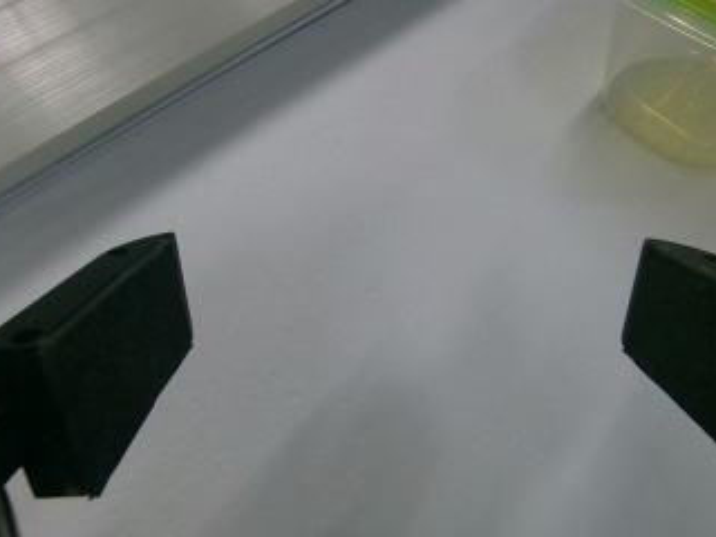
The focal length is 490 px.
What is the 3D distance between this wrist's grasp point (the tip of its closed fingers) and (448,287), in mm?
55

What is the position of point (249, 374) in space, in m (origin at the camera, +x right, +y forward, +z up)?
(-0.033, 0.150, -0.033)

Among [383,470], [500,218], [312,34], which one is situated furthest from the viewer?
[312,34]

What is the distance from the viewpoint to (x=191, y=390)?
0.488ft

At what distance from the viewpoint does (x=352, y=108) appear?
21.7 cm

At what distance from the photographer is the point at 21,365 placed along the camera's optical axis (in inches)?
2.44

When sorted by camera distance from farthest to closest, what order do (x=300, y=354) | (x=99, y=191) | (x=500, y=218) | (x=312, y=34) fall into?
(x=312, y=34)
(x=99, y=191)
(x=500, y=218)
(x=300, y=354)

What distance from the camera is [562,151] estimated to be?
195mm

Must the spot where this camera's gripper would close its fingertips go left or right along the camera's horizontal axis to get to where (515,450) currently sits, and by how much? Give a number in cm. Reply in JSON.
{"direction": "right", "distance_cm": 3.0}

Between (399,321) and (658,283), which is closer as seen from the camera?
(658,283)

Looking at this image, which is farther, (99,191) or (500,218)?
(99,191)

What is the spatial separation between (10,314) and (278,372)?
0.098 m

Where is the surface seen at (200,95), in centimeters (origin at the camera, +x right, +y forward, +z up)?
(-7.3, 22.9, 8.1)

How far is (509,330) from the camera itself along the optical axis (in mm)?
153

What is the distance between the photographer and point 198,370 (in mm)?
152

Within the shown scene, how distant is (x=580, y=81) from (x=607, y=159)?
50mm

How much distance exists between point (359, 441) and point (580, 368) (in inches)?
2.75

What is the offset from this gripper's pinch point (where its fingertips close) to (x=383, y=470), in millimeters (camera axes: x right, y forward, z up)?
(-6, 21, -53)

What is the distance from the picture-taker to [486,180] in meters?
0.189

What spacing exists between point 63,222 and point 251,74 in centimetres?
10.8

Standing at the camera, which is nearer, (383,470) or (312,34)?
(383,470)

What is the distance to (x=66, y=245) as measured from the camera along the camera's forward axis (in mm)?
184

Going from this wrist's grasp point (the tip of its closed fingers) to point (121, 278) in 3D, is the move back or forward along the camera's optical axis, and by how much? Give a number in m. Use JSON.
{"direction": "back", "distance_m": 0.033}

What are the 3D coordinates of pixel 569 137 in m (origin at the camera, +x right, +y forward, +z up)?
(0.088, 0.199, 0.055)

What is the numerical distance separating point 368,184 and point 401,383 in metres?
0.082

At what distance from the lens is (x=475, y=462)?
0.431 ft

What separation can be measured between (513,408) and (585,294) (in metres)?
0.048
